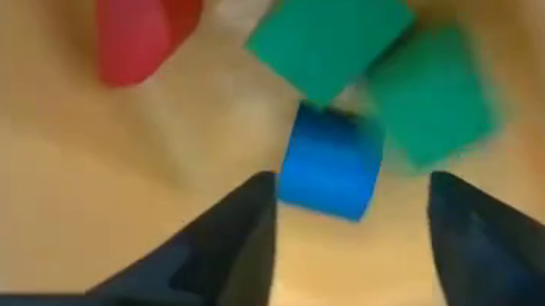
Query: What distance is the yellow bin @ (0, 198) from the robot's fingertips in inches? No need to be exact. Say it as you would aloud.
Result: Four inches
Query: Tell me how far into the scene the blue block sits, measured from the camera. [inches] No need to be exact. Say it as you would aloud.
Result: Six inches
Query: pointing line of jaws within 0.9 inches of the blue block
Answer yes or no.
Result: Yes
